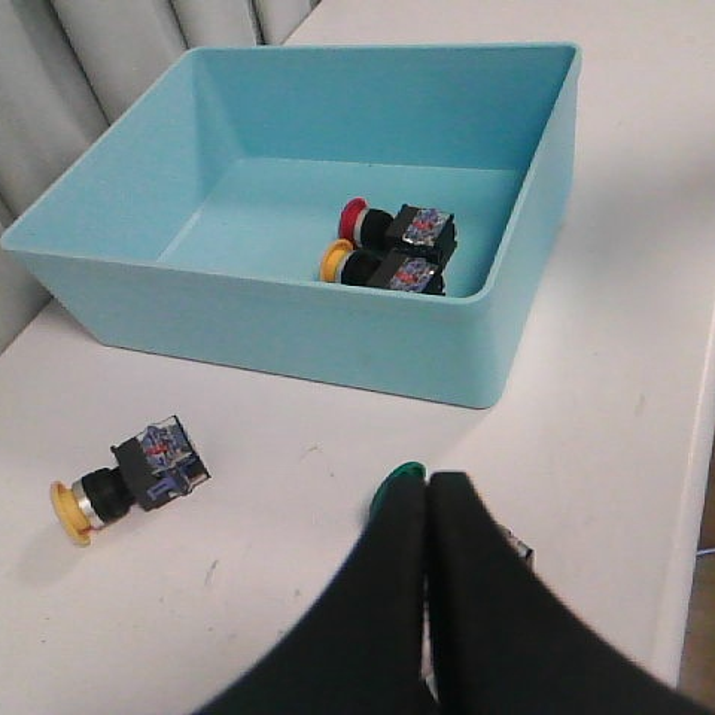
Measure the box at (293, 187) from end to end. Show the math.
Physical size ≈ 30.9 cm
Endpoints: (88, 152), (555, 232)
Size in the image = sqrt((555 - 88)^2 + (232 - 152)^2) = 474 px
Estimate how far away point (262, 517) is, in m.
0.394
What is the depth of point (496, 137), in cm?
54.5
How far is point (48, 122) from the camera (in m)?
0.521
